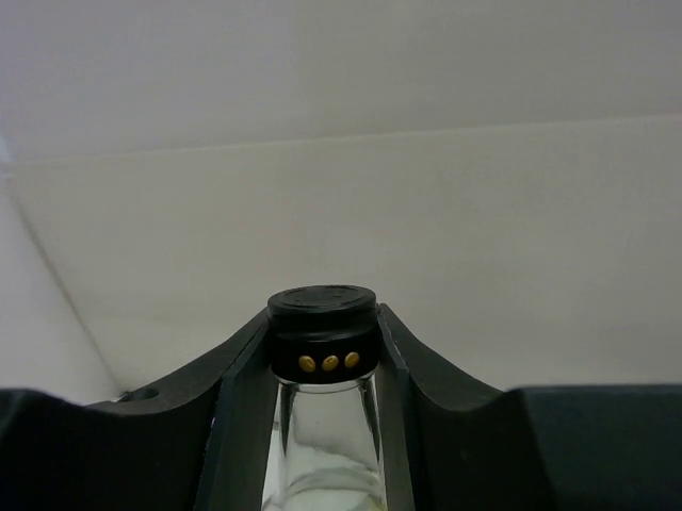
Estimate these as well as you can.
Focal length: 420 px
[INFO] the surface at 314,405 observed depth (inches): 4.8
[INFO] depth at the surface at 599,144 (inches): 18.7
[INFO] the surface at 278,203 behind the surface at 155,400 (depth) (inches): 22.4
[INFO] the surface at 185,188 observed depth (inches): 26.8
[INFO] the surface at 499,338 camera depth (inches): 24.5
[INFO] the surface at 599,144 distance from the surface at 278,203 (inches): 16.7
